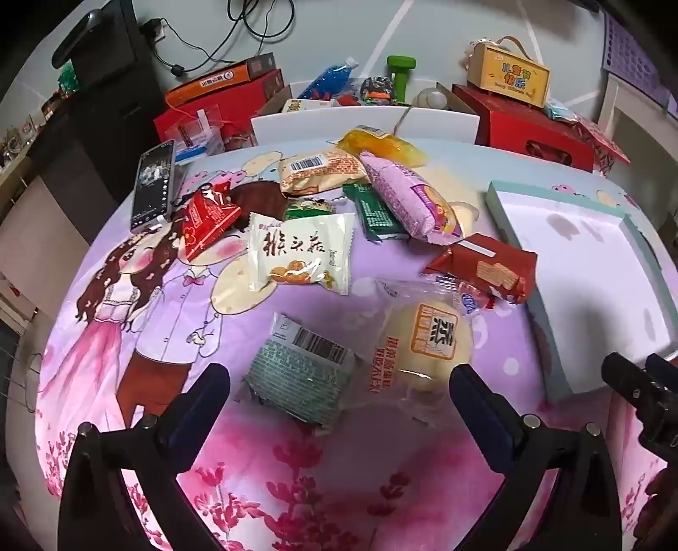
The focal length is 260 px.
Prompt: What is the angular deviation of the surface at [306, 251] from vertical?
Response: about 66 deg

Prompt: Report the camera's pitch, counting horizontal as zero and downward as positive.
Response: about 53 deg

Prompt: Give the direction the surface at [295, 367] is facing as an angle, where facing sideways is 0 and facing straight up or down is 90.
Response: about 87 deg

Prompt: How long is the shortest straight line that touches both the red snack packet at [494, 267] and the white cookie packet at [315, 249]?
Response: about 0.057 m

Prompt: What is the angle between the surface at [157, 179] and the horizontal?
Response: about 21 deg

